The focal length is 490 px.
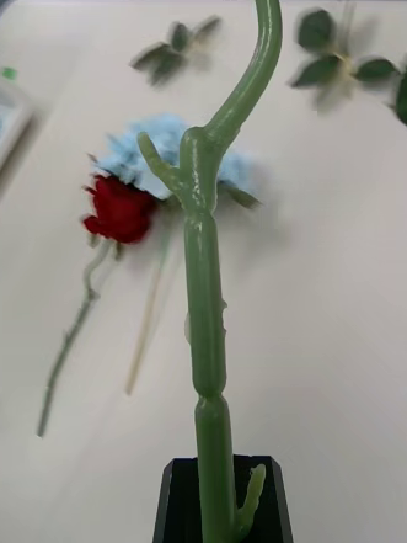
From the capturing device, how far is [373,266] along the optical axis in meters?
0.397

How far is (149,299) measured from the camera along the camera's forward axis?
0.526 m

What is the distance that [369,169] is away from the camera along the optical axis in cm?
42.5

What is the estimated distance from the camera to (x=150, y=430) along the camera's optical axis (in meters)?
0.474

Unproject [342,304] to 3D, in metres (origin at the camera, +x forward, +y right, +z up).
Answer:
(0.403, 0.115, -0.027)

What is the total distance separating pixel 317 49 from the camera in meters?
0.494

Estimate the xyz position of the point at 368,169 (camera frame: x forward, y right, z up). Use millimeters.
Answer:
(426, 148, 92)

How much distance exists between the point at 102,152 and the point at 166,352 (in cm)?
31.7

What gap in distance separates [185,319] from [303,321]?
0.127 metres

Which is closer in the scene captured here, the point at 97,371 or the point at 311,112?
the point at 311,112

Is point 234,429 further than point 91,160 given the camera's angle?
No

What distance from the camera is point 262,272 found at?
45.6cm

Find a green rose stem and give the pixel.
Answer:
(204,329)

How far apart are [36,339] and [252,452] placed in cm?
32.9

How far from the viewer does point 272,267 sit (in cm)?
45.2

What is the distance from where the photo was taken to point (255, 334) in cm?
44.1

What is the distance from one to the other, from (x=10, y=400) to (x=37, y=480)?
0.364ft

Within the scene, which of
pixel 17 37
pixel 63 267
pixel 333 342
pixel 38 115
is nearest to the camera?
pixel 333 342
